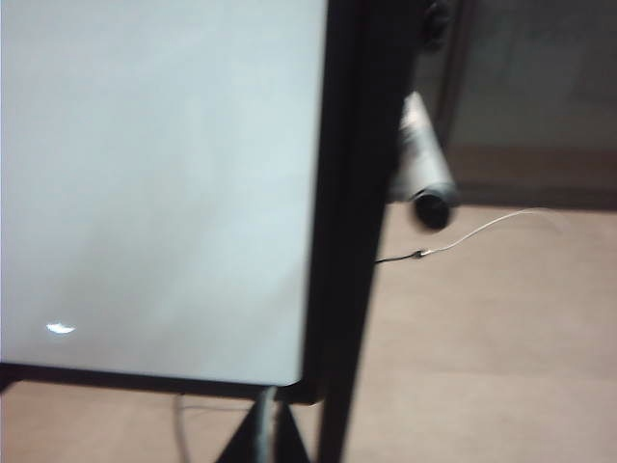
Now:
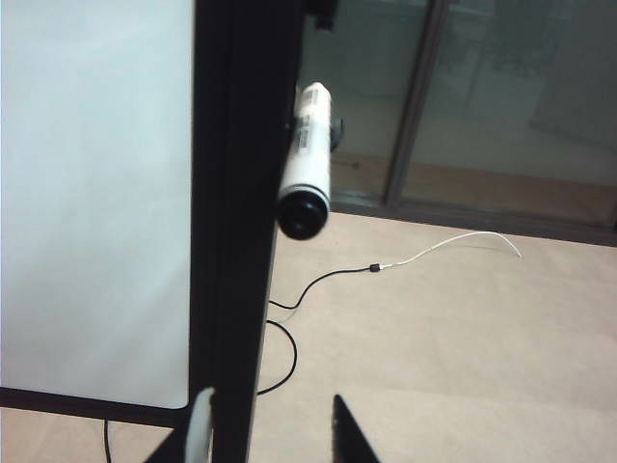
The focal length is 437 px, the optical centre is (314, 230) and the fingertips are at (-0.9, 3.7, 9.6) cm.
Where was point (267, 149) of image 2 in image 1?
[382, 156]
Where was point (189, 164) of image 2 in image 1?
[309, 175]
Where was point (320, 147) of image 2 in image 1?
[435, 150]
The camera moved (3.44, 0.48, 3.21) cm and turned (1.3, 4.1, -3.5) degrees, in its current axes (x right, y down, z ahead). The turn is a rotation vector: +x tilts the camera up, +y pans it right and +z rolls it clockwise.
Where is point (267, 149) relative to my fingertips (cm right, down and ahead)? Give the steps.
In image 1: (382, 156)
Lens distortion: small
Without the rotation = (382, 156) rotated by (-1.3, -4.1, 3.5) degrees = (354, 170)
Disparity in x = 354 - 267 = 87 px
Pixels from centre = 354 - 314 = 40 px
Depth = (focal length * move right - pixels from centre * move ahead) / disparity = (437 * 3.44 - 40 * 3.21) / 87 = (1503.28 - 128.4) / 87 = 1374.88 / 87 = 15.8 cm
Right of the camera = (x - centre x) * depth / focal length = (267 - 314) * 15.8 / 437 = -1.7 cm
Down from the camera = (y - centre y) * depth / focal length = (149 - 230) * 15.8 / 437 = -2.9 cm
Offset = (right, down, depth) - fingertips = (-1.7, -2.9, 15.8) - (-0.9, 3.7, 9.6) = (-0.8, -6.6, 6.2) cm
Between the fingers? no
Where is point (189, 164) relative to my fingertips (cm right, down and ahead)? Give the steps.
In image 1: (309, 175)
Lens distortion: small
Without the rotation = (309, 175) rotated by (-1.3, -4.1, 3.5) degrees = (281, 184)
Disparity in x = 281 - 189 = 92 px
Pixels from centre = 281 - 314 = -33 px
Depth = (focal length * move right - pixels from centre * move ahead) / disparity = (437 * 3.44 - (-33) * 3.21) / 92 = (1503.28 - (-105.93)) / 92 = 1609.21 / 92 = 17.5 cm
Right of the camera = (x - centre x) * depth / focal length = (189 - 314) * 17.5 / 437 = -5.0 cm
Down from the camera = (y - centre y) * depth / focal length = (164 - 230) * 17.5 / 437 = -2.6 cm
Offset = (right, down, depth) - fingertips = (-5.0, -2.6, 17.5) - (-0.9, 3.7, 9.6) = (-4.1, -6.3, 7.9) cm
Between the fingers? no
